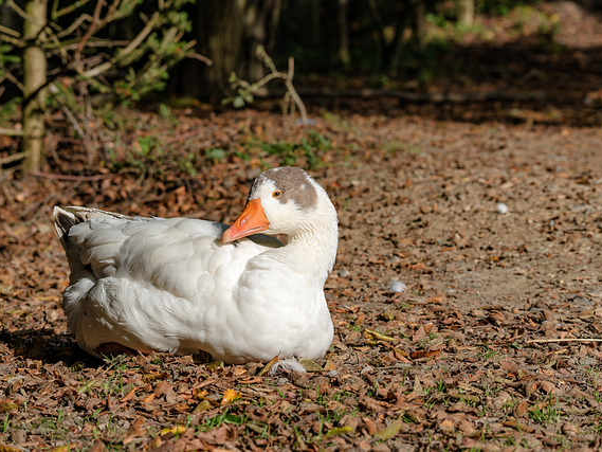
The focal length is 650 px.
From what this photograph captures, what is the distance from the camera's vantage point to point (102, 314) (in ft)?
12.4

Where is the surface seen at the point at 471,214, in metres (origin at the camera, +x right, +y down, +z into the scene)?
(1.74, -0.12, 6.60)

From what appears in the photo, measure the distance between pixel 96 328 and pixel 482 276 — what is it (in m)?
3.13

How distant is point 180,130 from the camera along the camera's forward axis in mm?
9022

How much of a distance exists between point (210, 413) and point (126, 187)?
4924 mm

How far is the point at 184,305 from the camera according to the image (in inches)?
137

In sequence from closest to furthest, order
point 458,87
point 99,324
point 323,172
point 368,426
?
point 368,426 → point 99,324 → point 323,172 → point 458,87

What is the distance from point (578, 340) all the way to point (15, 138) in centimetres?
780

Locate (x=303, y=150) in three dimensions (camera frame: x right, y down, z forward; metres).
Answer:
(0.03, -0.94, 8.10)

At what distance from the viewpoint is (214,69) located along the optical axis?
35.8 ft

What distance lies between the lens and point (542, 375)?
3.63 meters

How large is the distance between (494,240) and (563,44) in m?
16.3

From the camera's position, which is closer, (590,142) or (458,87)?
(590,142)

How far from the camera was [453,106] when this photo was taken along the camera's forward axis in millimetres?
12853

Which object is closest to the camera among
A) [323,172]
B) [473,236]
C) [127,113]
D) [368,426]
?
[368,426]

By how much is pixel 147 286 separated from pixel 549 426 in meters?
2.22

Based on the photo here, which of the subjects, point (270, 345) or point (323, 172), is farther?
point (323, 172)

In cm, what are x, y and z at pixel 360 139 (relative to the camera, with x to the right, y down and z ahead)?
(83, -121, 902)

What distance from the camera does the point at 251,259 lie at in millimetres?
3646

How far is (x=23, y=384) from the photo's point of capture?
3.67 metres

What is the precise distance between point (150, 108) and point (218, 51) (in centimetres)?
149

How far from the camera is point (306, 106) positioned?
11.6m

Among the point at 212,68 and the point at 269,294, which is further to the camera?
the point at 212,68
